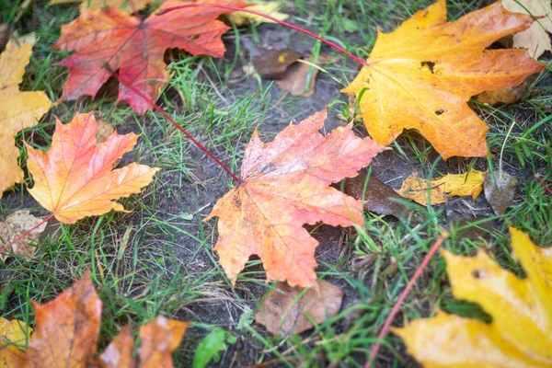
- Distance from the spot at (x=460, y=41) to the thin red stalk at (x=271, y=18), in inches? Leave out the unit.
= 5.8
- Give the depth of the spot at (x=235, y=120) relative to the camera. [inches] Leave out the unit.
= 19.3
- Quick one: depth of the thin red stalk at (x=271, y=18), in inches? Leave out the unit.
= 18.8
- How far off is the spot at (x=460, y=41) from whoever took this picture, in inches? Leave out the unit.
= 17.8
